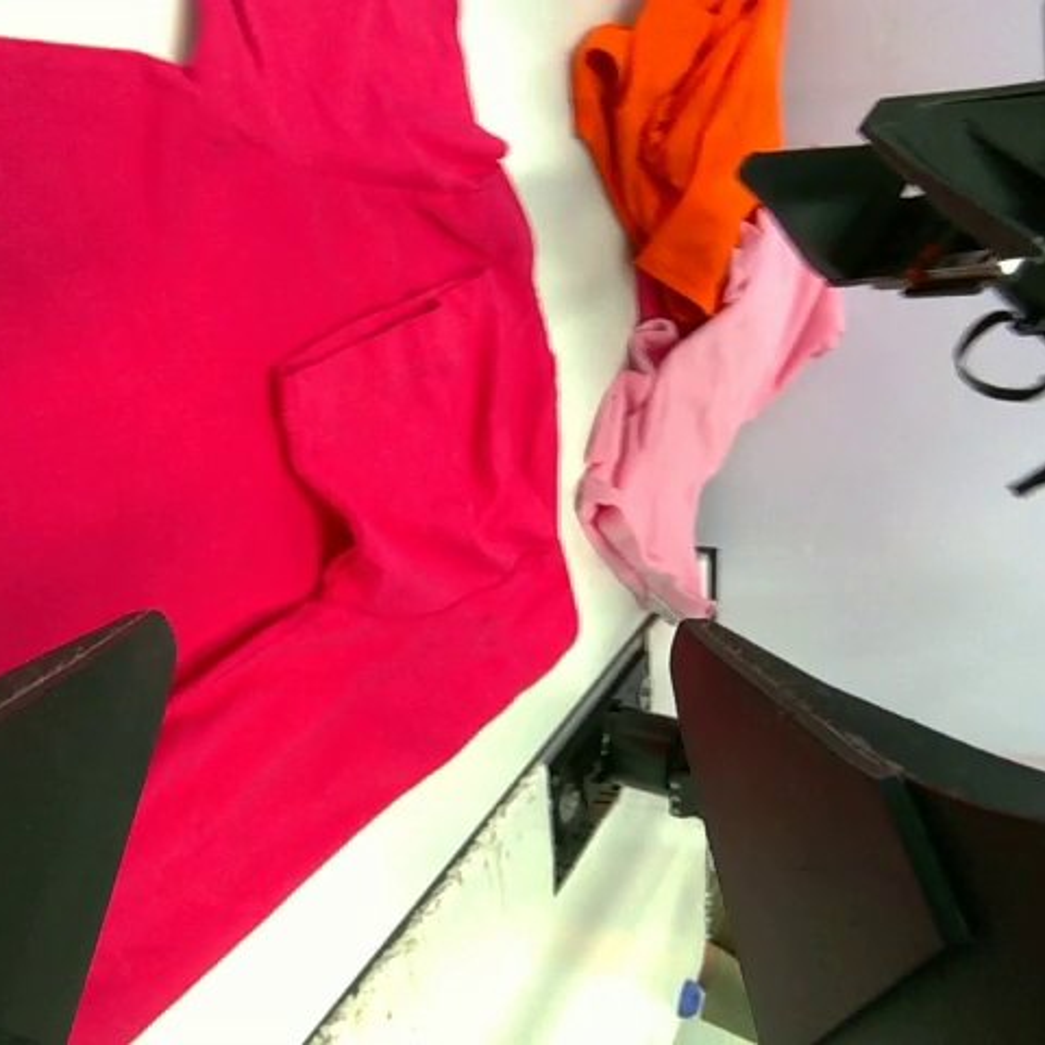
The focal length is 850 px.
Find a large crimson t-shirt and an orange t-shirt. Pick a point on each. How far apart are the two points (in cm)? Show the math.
Large crimson t-shirt: pixel (94, 371), depth ≈ 26.1 cm
Orange t-shirt: pixel (691, 131), depth ≈ 57.0 cm
Gap across the image ≈ 35.1 cm
Depth gap = 57.0 - 26.1 = 30.9 cm
Distance = sqrt(gap across the image^2 + depth gap^2) = sqrt(35.1^2 + 30.9^2) = 46.8 cm
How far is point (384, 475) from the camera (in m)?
0.39
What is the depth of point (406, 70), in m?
0.37
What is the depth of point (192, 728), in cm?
30.6
